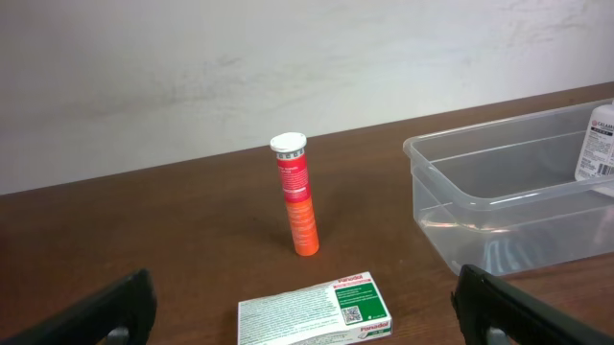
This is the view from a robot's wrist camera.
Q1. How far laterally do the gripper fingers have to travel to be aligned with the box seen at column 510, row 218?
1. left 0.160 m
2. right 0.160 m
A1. 2. right 0.160 m

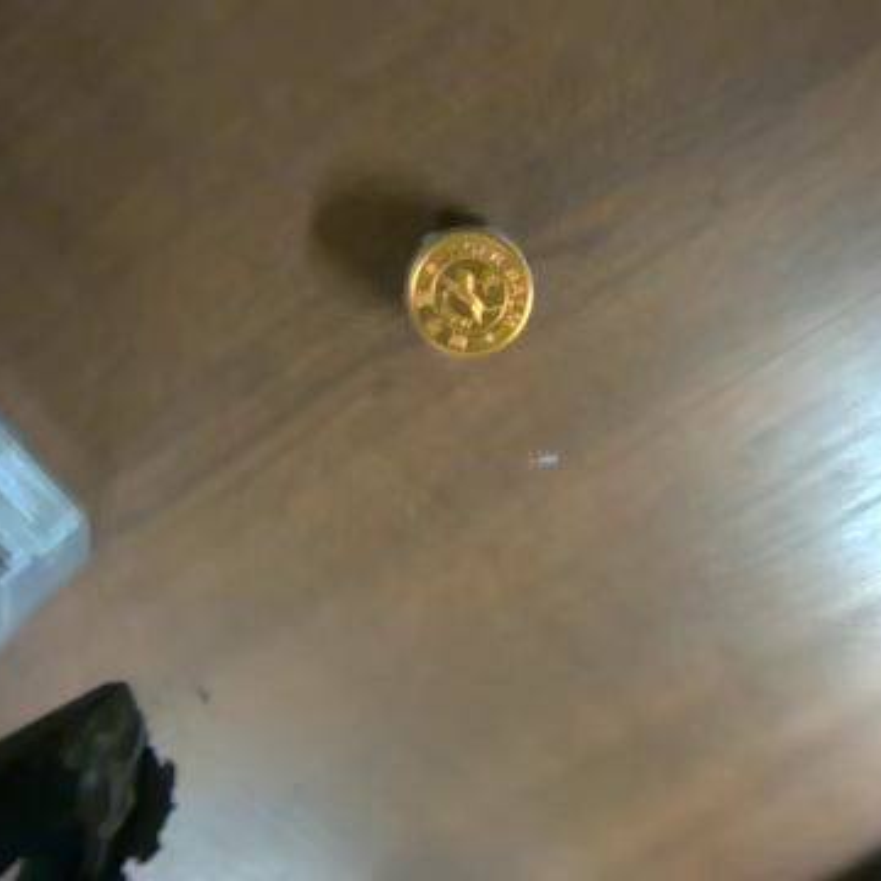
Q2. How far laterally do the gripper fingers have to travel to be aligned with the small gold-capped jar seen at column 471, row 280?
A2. Left 0.017 m.

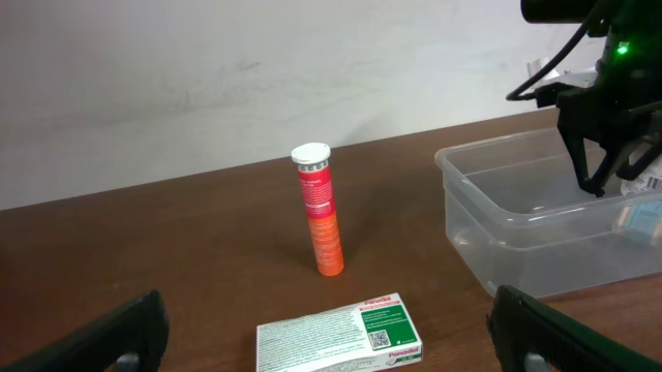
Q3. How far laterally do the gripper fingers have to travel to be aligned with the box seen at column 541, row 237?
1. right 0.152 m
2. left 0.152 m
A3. 1. right 0.152 m

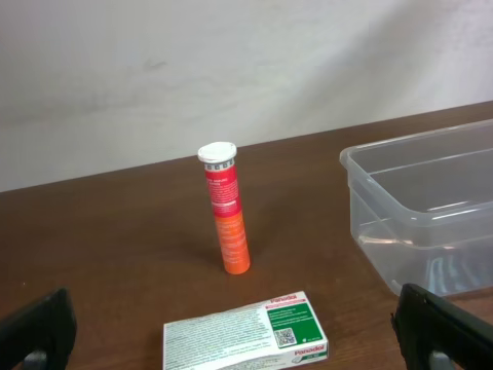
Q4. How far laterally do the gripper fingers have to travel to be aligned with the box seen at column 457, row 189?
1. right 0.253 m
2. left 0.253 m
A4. 1. right 0.253 m

